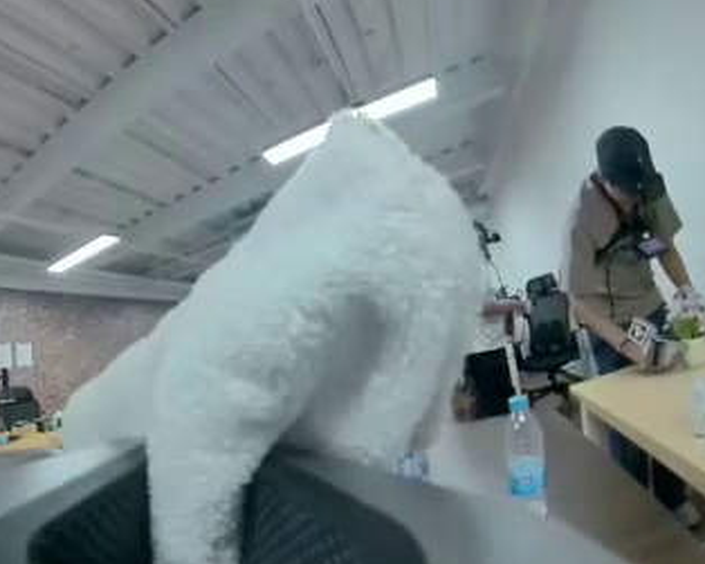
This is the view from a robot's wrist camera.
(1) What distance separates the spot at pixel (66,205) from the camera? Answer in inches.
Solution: Estimated at 103.5 inches.
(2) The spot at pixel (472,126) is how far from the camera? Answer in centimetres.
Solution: Roughly 420.4 centimetres.
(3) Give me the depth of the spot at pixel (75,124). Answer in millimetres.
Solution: The camera is 1698 millimetres from the spot at pixel (75,124).
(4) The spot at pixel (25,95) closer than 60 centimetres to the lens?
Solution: no
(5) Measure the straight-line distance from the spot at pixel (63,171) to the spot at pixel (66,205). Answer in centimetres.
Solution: The distance is about 112.6 centimetres.
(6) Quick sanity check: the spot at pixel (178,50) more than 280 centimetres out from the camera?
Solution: no
